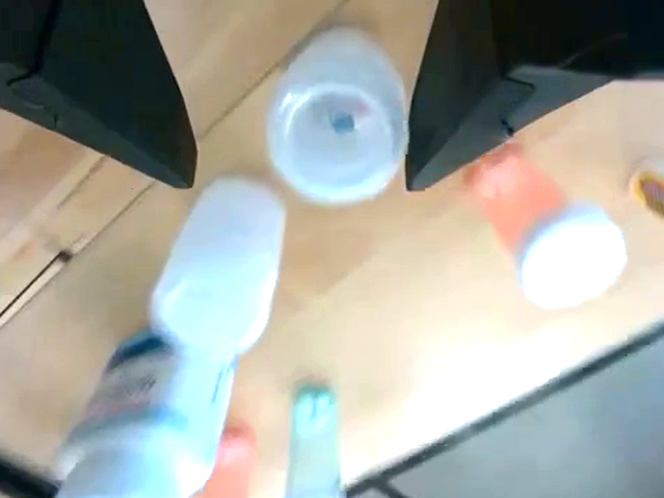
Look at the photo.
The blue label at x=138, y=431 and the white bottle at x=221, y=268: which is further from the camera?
It would be the blue label.
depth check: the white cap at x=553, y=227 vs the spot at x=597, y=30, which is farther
The white cap at x=553, y=227 is the farther one.
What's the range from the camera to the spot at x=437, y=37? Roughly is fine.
Roughly 8 cm.
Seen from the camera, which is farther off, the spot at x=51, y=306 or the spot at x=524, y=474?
Farther: the spot at x=524, y=474
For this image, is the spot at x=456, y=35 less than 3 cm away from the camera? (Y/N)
N
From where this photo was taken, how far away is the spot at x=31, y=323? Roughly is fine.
20 cm from the camera.
